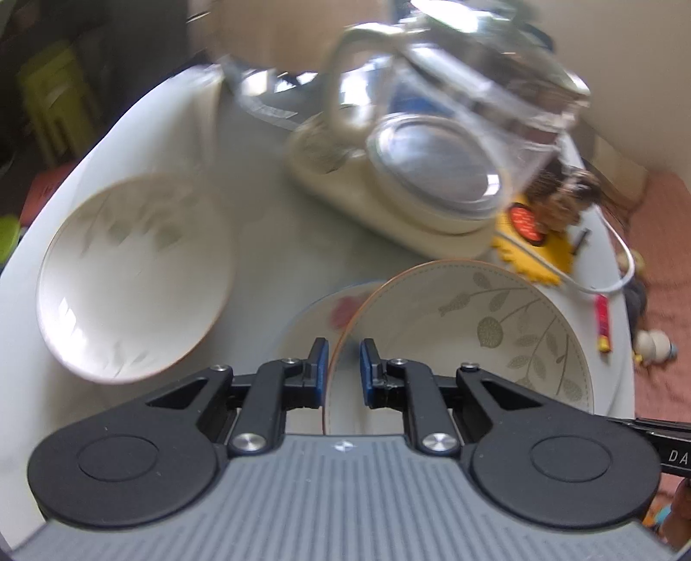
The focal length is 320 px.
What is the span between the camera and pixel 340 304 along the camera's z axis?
217 millimetres

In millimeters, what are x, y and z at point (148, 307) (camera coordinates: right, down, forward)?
(-159, 29, 228)

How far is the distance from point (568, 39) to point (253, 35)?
148.0 centimetres

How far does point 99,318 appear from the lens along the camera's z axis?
0.695 ft

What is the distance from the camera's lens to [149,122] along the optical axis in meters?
0.329

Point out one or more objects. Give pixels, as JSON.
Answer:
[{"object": "red flower", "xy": [347, 311]}]

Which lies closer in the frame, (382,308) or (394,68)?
(382,308)

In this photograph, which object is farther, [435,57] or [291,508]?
[435,57]

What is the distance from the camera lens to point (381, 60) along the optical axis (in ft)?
0.695

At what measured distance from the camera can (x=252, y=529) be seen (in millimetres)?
38

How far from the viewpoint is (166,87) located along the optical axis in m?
0.371

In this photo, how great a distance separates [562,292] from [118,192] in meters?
0.495

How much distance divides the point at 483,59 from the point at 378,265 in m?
0.193

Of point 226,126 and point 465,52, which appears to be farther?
point 226,126

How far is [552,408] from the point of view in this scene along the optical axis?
67 millimetres

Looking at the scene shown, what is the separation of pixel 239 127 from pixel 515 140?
303 millimetres

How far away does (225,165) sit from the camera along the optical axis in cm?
31.4

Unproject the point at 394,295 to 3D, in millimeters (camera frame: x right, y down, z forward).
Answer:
(26, 13, 174)
